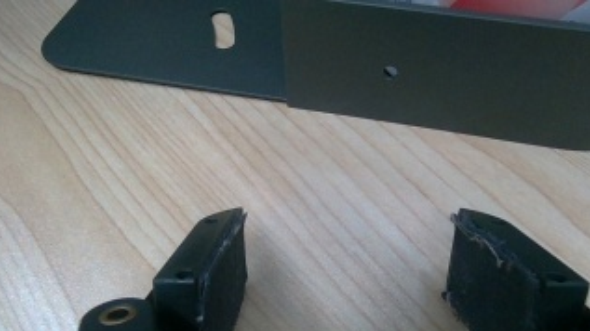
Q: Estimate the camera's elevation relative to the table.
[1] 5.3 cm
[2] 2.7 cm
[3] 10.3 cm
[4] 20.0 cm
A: [3] 10.3 cm
